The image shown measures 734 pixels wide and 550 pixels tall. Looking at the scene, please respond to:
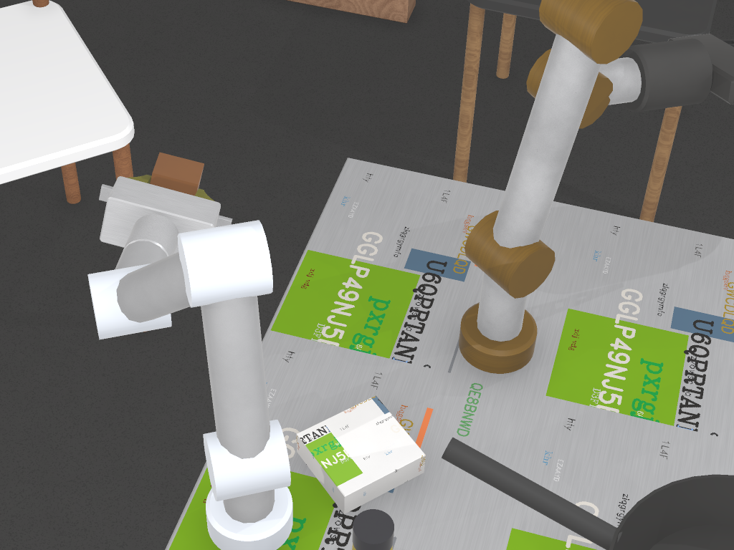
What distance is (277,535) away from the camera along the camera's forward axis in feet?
3.988

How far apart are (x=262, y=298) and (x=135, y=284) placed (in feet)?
4.435

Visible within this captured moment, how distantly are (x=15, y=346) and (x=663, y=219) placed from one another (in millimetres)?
1267

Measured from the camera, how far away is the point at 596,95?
1368 mm

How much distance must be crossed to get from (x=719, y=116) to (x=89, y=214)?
4.431 ft

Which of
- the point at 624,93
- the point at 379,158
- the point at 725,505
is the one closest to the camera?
the point at 725,505

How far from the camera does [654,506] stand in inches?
48.70

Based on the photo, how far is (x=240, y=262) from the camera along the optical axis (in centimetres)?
105.5

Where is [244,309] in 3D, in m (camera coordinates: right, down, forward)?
(-0.098, 0.027, 1.082)

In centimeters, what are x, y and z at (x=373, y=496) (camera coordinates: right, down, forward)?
(0.6, 20.7, 127.2)

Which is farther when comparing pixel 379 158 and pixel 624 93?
pixel 379 158

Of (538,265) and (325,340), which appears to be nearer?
(538,265)

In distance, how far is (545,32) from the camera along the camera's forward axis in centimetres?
313.5

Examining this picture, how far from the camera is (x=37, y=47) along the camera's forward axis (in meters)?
2.272

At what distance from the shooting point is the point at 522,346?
1.371 metres

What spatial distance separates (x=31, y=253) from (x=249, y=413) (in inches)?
61.21

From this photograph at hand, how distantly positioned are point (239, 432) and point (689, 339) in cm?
53.8

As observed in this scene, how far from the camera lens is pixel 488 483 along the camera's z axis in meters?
1.227

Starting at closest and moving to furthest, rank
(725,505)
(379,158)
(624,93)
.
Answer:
(725,505), (624,93), (379,158)

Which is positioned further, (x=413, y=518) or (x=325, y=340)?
(x=325, y=340)

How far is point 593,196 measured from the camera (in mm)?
2741

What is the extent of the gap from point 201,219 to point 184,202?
1.27 inches

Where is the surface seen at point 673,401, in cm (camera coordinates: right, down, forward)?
(30.9, 12.7, 137.0)
